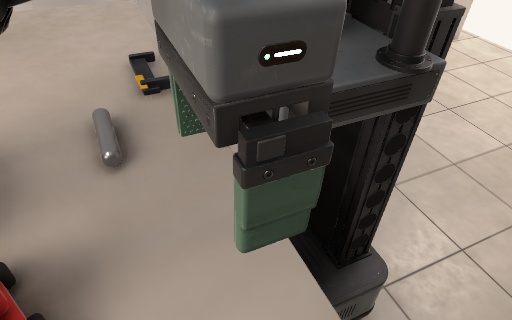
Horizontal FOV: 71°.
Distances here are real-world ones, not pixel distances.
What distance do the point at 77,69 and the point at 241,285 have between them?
55.5 centimetres

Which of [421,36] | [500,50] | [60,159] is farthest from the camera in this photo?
[500,50]

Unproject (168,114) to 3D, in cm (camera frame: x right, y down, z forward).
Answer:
(-14.2, -7.4, 58.5)

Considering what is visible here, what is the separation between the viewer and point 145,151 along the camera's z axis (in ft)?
1.678

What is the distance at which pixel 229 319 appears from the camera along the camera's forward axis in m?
0.332

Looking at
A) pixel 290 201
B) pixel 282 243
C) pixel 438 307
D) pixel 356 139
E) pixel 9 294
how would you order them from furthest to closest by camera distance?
pixel 438 307, pixel 356 139, pixel 282 243, pixel 9 294, pixel 290 201

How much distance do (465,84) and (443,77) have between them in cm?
15.2

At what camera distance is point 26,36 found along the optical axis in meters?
0.800

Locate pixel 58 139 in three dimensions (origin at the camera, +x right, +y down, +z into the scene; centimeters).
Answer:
(-28.9, -3.0, 52.5)

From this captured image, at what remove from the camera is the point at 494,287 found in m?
1.316

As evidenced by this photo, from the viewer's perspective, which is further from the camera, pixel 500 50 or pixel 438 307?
pixel 500 50

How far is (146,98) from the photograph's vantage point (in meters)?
0.620

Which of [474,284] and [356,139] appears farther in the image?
[474,284]

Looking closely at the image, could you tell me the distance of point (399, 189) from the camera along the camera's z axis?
1.691m

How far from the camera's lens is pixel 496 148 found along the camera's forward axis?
1962 mm

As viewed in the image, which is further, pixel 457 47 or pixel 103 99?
pixel 457 47

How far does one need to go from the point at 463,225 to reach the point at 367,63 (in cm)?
127.2

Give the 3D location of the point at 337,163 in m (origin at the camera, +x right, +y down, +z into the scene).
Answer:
(0.212, 0.009, 0.935)

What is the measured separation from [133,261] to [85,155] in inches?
7.91

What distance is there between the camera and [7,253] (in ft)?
1.236

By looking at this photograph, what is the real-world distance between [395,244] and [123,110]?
1.234 meters

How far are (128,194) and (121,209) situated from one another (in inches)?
0.98

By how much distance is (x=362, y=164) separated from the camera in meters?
0.843
